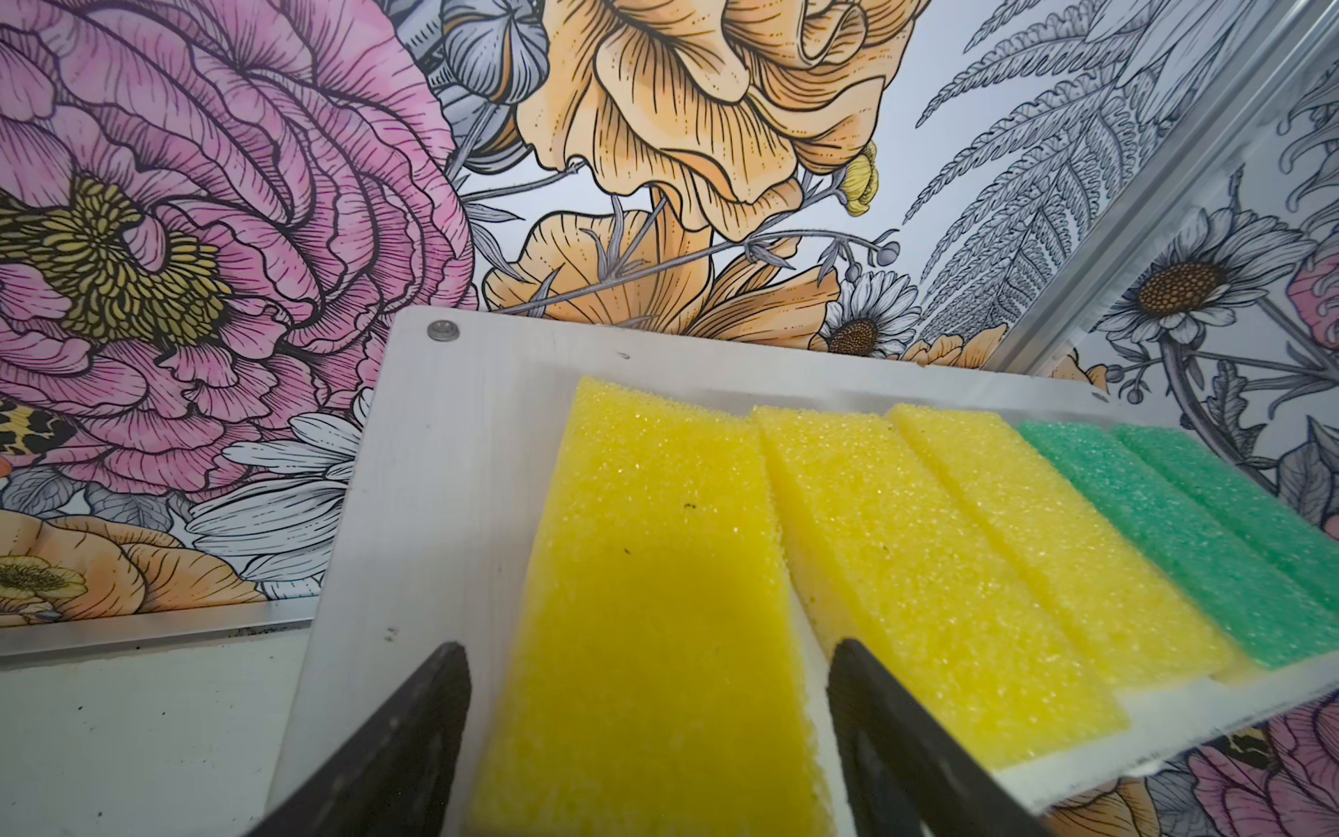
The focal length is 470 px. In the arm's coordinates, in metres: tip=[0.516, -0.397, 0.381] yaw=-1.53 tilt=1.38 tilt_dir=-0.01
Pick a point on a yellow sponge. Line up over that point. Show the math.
Yellow sponge: pixel (653, 552)
Going straight down, the gripper lands at: (652, 677)
Gap right in the image ≈ 0.000 m
Gap up in the image ≈ 0.028 m
Image right, in the arm's axes = (cos(yaw), sin(yaw)) = (cos(-1.53), sin(-1.53)) = (0.041, -0.999)
Image up, in the arm's axes = (-sin(yaw), cos(yaw)) = (0.999, 0.041)
Move = gap right × image right + gap up × image up = 0.000 × (0.041, -0.999) + 0.028 × (0.999, 0.041) = (0.028, 0.001) m
Target = tip + move = (0.516, -0.397) + (0.028, 0.001) = (0.544, -0.396) m
Distance to move = √(0.028² + 0.001²) = 0.028 m
Lined up already (within 0.02 m)? 0.028 ≥ 0.02, so no
